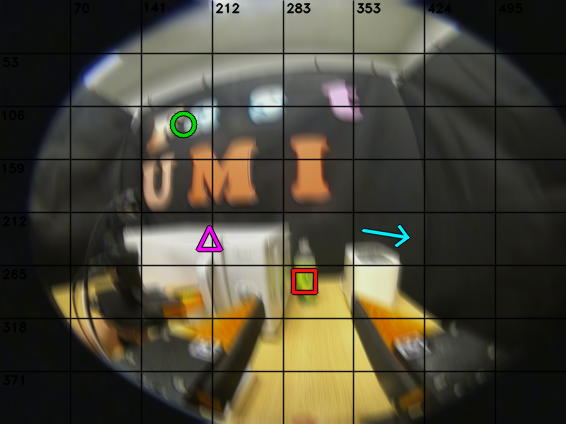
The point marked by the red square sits 48 centimetres from the camera.
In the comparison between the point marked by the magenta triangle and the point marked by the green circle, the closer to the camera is the point marked by the magenta triangle.
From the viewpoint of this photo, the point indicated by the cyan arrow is 67 centimetres away.
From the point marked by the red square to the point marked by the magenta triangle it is 29 centimetres.
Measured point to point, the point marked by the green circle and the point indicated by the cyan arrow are 134 centimetres apart.
